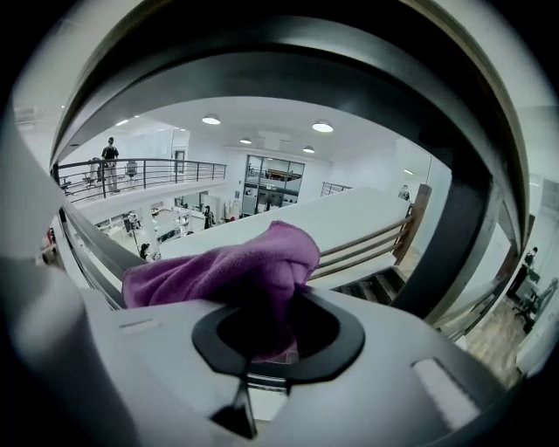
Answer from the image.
Relative to the camera, the spot at pixel [242, 146] sits at a depth of 636 centimeters.
Comparing how far the spot at pixel [217, 157] and the spot at pixel [359, 277] are from the camera, the nearer is the spot at pixel [359, 277].
Between the spot at pixel [189, 135] and the spot at pixel [165, 187], the one more in the foreground is the spot at pixel [165, 187].
